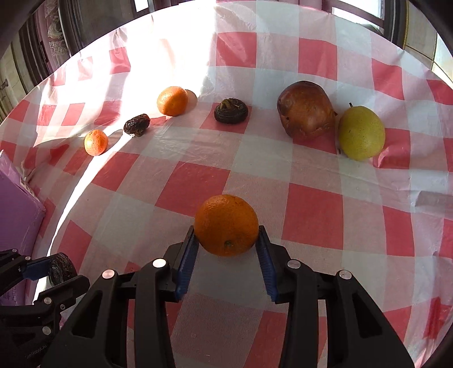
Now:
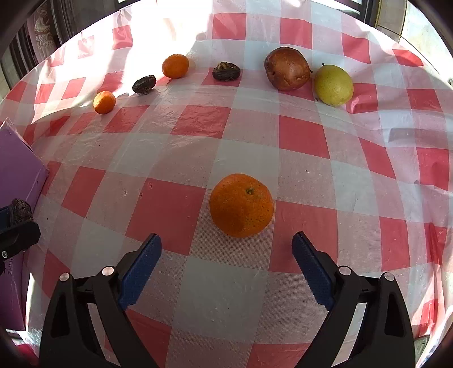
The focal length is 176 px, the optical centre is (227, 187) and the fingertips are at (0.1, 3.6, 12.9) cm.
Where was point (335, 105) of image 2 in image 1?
[361, 160]
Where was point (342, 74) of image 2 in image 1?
[374, 121]
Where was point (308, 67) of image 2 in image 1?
[331, 109]
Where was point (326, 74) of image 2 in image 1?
[354, 122]
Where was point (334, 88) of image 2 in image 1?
[363, 143]
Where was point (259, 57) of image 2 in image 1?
[271, 91]
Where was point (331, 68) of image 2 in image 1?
[360, 111]
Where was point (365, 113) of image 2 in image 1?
[393, 170]
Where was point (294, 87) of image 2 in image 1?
[312, 138]
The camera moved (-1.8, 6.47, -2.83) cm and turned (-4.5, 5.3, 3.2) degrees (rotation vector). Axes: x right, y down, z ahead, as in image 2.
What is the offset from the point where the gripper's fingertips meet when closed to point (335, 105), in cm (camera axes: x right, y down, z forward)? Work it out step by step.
Same point in image 1: (361, 160)
Lens distortion: too large to triangulate
Estimated depth ≈ 19.3 cm
Right of the camera ≈ 15.2 cm
Down from the camera ≈ -11.5 cm
Offset = (right, down, depth) − fingertips = (15.2, -11.5, 19.3) − (0.1, 3.6, 12.9) = (15.1, -15.1, 6.4) cm
Between the fingers? no
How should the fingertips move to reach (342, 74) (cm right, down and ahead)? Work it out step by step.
Same point in image 1: (374, 121)
Lens distortion: too large to triangulate
Estimated depth ≈ 15.8 cm
Right of the camera ≈ 15.2 cm
Down from the camera ≈ -15.0 cm
Offset = (right, down, depth) − fingertips = (15.2, -15.0, 15.8) − (0.1, 3.6, 12.9) = (15.1, -18.6, 2.9) cm
Between the fingers? no
